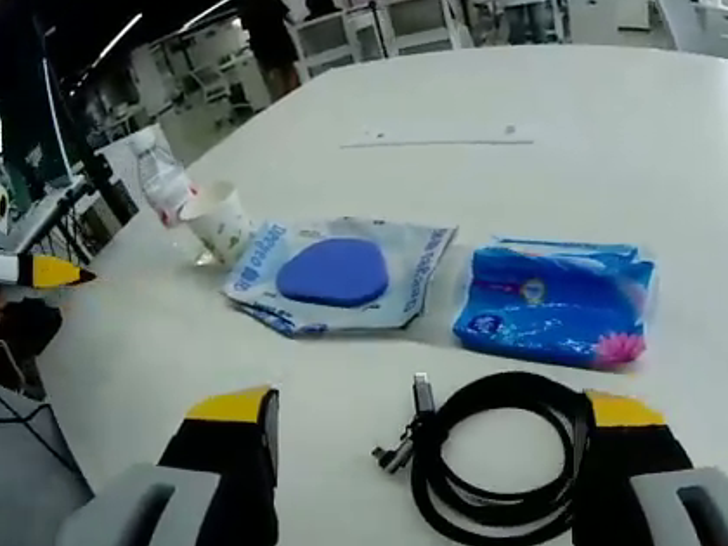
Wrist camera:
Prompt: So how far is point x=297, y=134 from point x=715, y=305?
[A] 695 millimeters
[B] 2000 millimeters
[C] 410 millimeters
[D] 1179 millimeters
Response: [A]

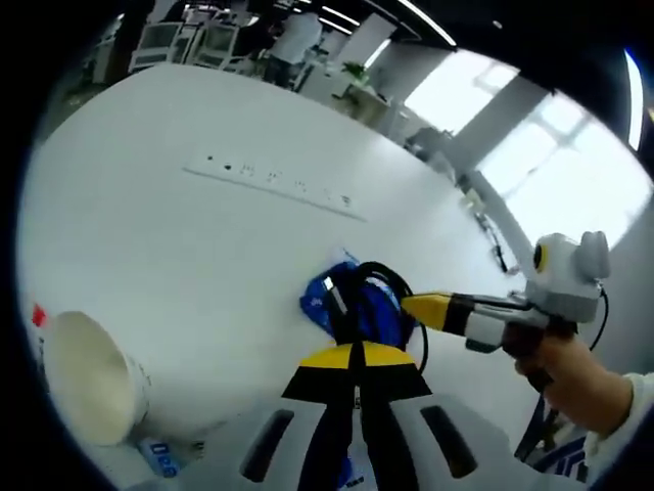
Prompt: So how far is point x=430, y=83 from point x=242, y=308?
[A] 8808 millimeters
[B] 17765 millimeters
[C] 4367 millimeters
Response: [C]

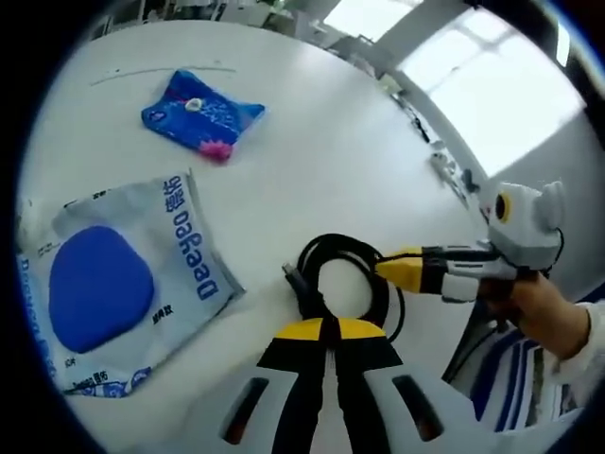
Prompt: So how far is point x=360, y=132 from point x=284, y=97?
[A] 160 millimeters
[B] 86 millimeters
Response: [A]

